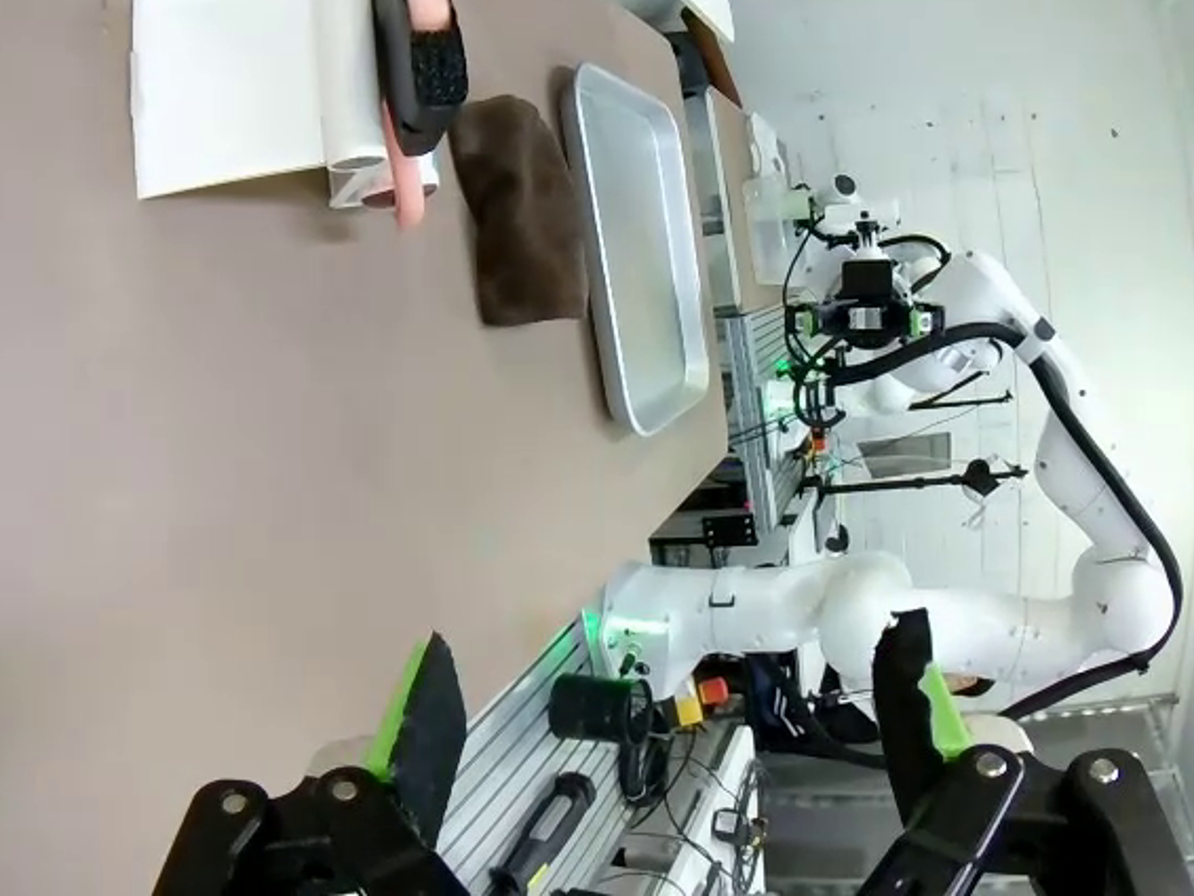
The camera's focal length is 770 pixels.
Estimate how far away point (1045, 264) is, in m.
3.337
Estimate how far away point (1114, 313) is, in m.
3.214
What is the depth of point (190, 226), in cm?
30.5
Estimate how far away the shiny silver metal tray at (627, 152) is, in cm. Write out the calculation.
Physical size ≈ 36.6 cm
Edge pixels: (614, 76), (667, 424)
Apparent size = √((667 - 614)² + (424 - 76)²) = 352 px
Depth = focal length × physical size / apparent size = 770 × 36.6 / 352 = 80.1 cm
